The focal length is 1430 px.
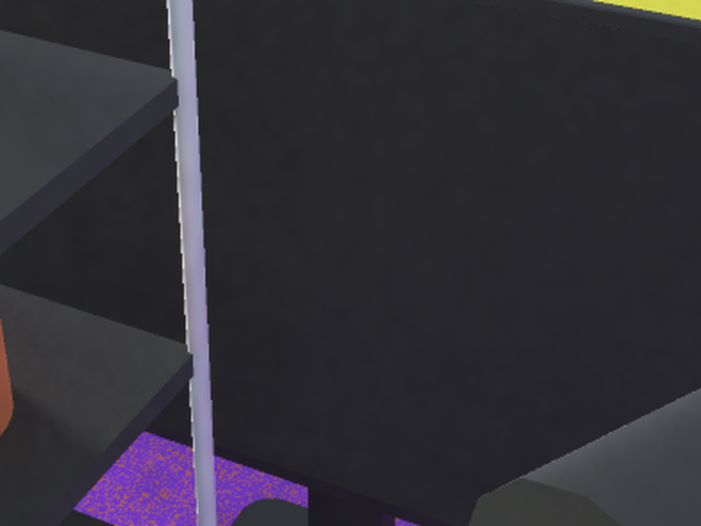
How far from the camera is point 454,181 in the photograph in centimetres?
77.5

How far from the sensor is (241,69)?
0.80 m

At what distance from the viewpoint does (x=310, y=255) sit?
0.84 meters

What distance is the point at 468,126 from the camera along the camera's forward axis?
753 millimetres

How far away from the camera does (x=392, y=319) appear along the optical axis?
2.768ft

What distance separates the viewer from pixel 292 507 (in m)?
1.09

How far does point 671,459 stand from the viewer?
33.4 cm
